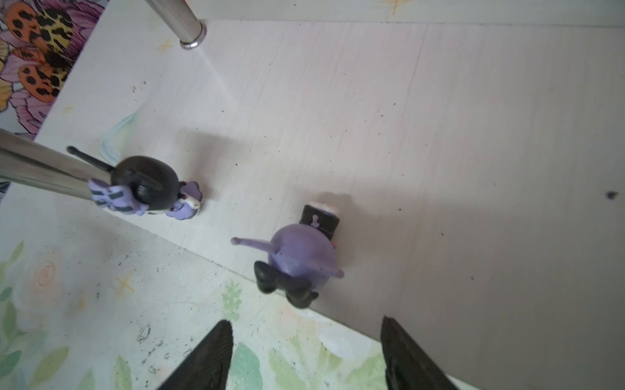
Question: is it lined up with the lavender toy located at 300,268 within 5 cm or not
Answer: yes

